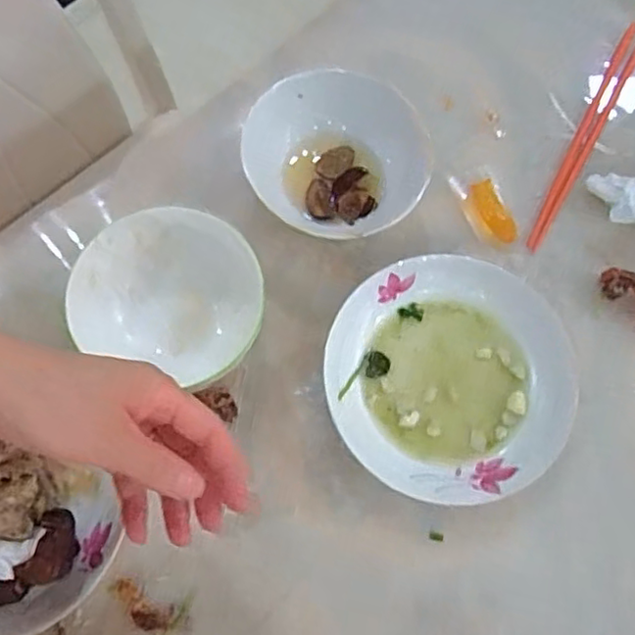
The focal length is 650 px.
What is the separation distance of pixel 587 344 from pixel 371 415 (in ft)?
0.559

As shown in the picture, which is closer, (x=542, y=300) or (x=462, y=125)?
(x=542, y=300)

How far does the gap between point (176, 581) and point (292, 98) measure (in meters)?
0.349

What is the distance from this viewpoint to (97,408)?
0.294 meters

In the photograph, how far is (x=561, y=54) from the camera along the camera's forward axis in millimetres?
550

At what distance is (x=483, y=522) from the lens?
0.437 meters

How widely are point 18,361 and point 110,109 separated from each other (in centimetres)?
63.7

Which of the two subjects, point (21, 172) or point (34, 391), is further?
point (21, 172)

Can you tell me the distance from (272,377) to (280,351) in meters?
0.021

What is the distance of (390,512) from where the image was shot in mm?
445

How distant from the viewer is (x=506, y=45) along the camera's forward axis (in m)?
0.552

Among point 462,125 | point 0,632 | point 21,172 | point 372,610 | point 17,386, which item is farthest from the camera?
point 21,172

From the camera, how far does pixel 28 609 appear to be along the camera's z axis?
0.400 m

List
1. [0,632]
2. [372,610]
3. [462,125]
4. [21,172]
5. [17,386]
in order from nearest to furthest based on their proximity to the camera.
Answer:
[17,386], [0,632], [372,610], [462,125], [21,172]

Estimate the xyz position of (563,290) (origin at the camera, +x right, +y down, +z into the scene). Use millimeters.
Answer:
(186, -20, 493)

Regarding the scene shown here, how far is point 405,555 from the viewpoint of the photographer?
1.442 ft

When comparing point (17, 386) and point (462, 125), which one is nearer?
point (17, 386)

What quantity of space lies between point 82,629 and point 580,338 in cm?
39.3

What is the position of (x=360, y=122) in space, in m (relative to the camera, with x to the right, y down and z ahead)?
(0.032, -0.146, 0.490)

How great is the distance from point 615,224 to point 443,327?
0.165 m

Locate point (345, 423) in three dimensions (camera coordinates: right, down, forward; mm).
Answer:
(19, 71, 437)

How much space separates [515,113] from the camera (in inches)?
20.99

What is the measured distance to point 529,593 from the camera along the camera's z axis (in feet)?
1.390
